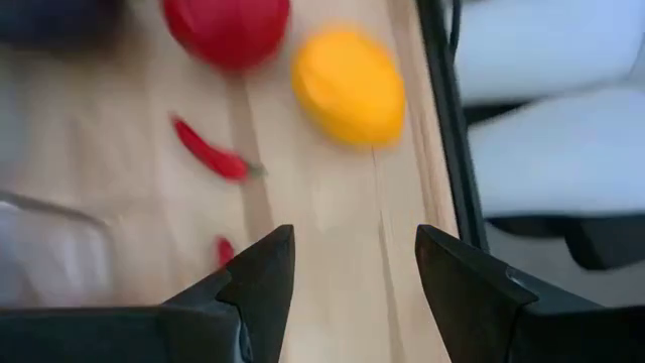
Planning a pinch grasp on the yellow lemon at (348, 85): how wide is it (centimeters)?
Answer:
5.2 cm.
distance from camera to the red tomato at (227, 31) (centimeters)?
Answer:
15.5 cm.
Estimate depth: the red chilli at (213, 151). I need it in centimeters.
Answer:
19.1 cm.
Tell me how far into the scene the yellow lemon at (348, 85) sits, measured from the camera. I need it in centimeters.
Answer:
16.9 cm.
